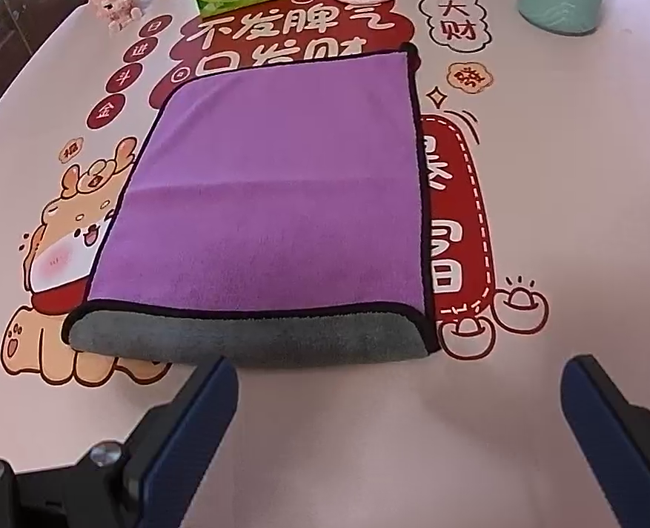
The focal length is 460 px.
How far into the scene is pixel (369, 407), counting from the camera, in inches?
11.3 in, roughly.
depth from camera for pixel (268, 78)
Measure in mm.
Close to 470 mm.
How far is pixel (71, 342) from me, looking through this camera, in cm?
It's about 33.0 cm away.
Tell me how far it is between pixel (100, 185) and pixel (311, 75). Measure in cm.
roughly 25.7 cm
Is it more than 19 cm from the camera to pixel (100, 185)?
Yes
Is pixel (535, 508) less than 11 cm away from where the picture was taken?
No
